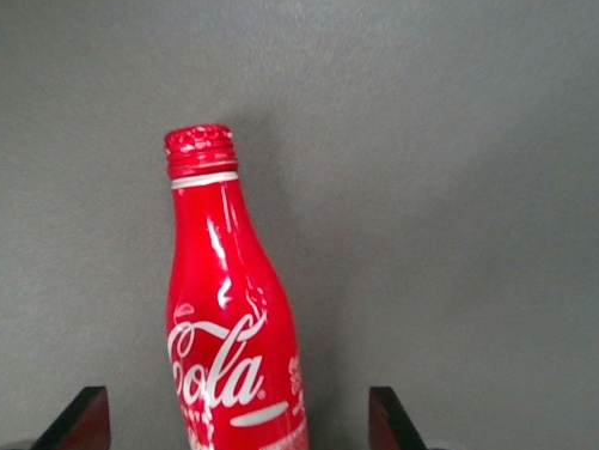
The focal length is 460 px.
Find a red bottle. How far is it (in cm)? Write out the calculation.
Position in the image: (232, 346)
Endpoints: (167, 339), (293, 320)
Span in pixels = √((293 − 167)² + (339 − 320)²) = 127 px
Physical span ≈ 4.6 cm
Depth = focal length × physical span ÷ span in pixels = 460 × 4.6 ÷ 127 = 16.7 cm
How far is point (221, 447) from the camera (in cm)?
15.7
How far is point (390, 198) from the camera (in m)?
0.207
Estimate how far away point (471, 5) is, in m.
0.200
